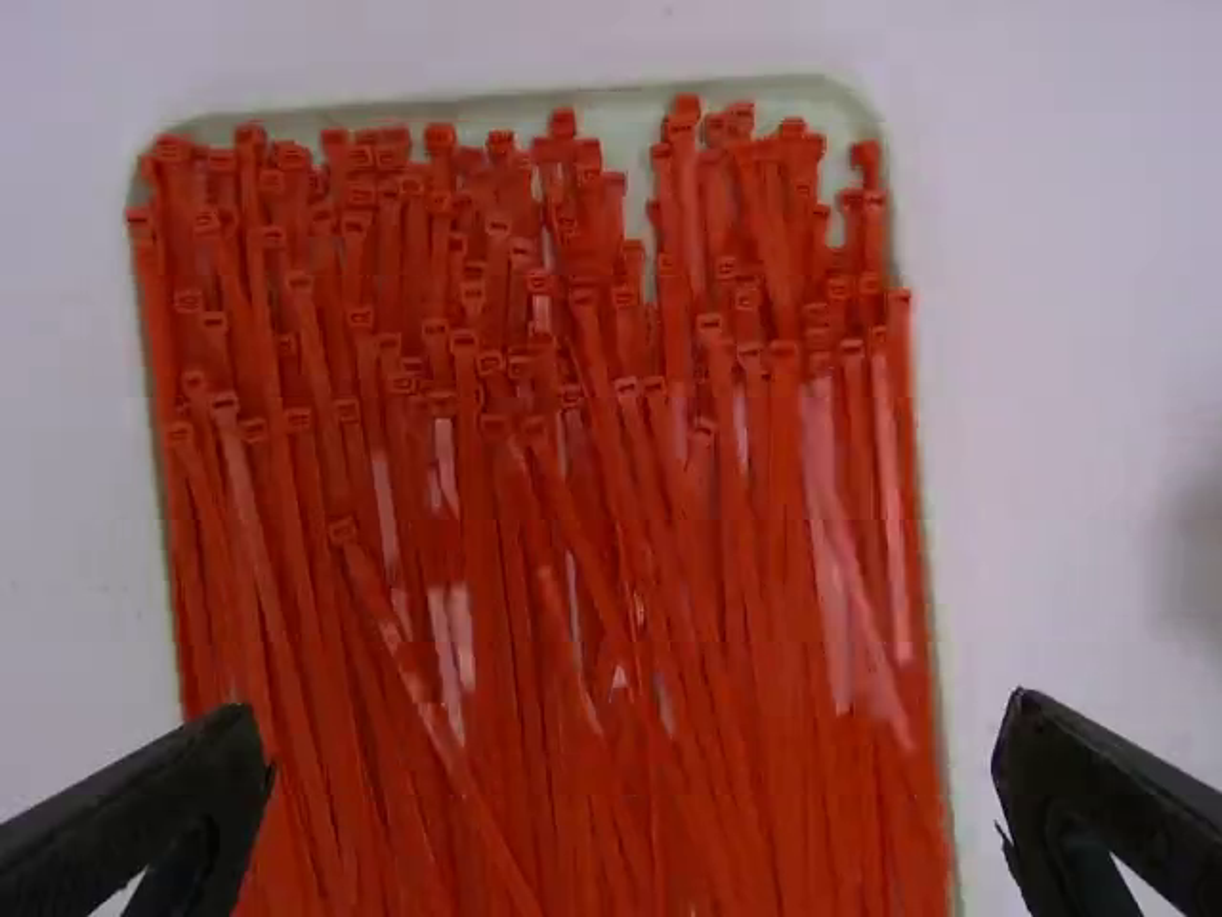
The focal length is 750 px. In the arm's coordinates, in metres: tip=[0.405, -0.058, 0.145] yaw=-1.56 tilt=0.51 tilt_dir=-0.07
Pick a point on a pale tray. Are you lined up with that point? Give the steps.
Pale tray: pixel (802, 98)
Where the gripper would land: (609, 593)
Gap right in the image ≈ 0.070 m
Gap up in the image ≈ 0.175 m
Image right, in the arm's axes = (cos(yaw), sin(yaw)) = (cos(-1.56), sin(-1.56)) = (0.011, -1.000)
Image up, in the arm's axes = (-sin(yaw), cos(yaw)) = (1.000, 0.011)
Move = gap right × image right + gap up × image up = 0.070 × (0.011, -1.000) + 0.175 × (1.000, 0.011) = (0.176, -0.068) m
New position = tip + move = (0.405, -0.058) + (0.176, -0.068) = (0.581, -0.126) m
Length of the move = √(0.176² + (-0.068)²) = 0.189 m
Lined up (within 0.02 m)? 0.189 ≥ 0.02, so no
